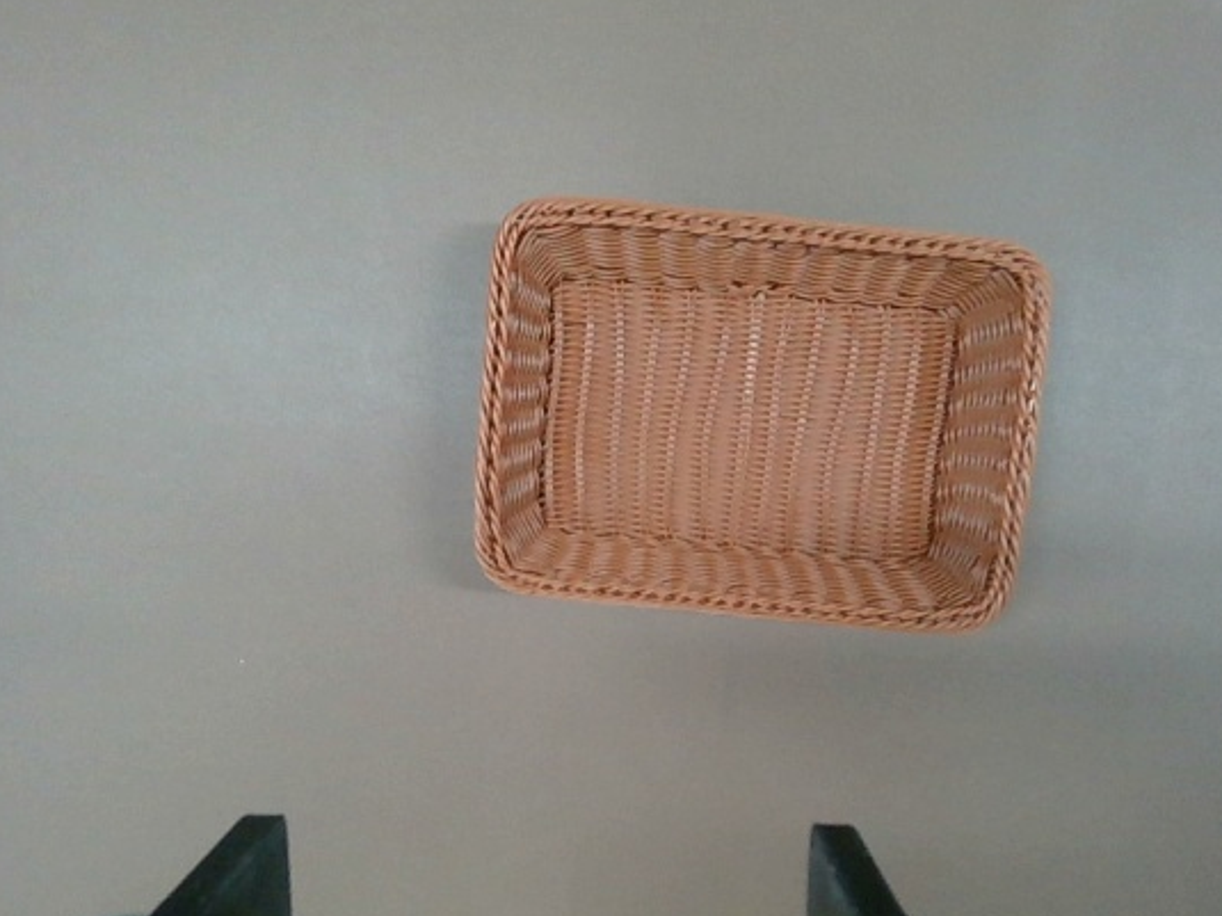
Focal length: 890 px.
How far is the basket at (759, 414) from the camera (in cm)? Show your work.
Actual span ≈ 34.3 cm
Edges: (482, 388), (1032, 443)
Span in the image = √((1032 - 482)² + (443 - 388)²) = 553 px
Distance from the camera = focal length × actual span / span in the image = 890 × 34.3 / 553 = 55.2 cm
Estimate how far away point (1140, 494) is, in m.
0.62
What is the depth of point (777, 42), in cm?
58.2
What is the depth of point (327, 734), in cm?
64.2
